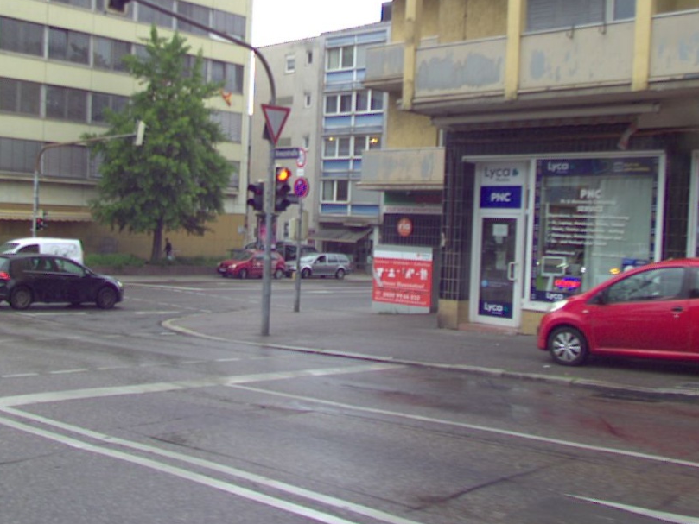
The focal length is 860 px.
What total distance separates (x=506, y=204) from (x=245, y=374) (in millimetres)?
7712

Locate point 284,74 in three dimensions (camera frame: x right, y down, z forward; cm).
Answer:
(-464, -1273, 5987)

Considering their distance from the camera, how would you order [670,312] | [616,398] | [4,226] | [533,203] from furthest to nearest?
[4,226]
[533,203]
[670,312]
[616,398]

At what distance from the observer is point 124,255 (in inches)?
1894

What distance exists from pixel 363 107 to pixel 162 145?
60.0 feet

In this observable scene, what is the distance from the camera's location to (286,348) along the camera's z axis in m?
14.7

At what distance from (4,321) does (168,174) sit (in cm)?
2291

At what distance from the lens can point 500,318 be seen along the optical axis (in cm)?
1714

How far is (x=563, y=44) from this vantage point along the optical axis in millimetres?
14148

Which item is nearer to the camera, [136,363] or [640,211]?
[136,363]

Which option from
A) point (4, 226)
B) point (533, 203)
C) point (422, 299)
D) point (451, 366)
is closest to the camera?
point (451, 366)

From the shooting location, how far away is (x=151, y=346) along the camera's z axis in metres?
14.0

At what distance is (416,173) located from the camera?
2354cm

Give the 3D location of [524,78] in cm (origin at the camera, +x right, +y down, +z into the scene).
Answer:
(281, -292, 1453)

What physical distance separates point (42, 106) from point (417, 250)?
88.8 ft

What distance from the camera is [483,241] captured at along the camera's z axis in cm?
1733

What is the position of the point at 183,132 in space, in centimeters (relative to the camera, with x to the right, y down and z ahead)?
(-817, -618, 4153)

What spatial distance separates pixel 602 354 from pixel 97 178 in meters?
38.4

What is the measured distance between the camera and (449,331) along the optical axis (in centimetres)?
1722

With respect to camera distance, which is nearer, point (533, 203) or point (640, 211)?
point (640, 211)

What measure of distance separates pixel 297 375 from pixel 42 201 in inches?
1436

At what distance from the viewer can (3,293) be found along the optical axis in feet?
68.6

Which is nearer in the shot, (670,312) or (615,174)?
(670,312)
